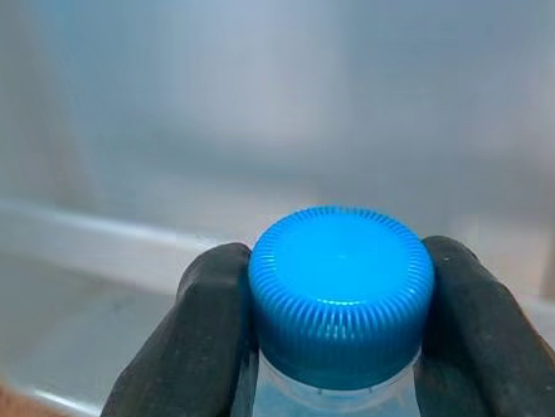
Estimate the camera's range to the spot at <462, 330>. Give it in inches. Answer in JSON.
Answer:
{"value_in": 2.6}
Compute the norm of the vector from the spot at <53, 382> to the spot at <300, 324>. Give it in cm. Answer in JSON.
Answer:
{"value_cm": 25.5}
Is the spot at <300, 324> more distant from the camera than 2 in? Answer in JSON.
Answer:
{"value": true}
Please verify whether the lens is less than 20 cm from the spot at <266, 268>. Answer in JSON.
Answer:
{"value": true}
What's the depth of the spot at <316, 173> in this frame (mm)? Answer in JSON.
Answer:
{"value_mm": 239}
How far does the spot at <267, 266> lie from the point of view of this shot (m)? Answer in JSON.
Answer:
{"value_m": 0.082}
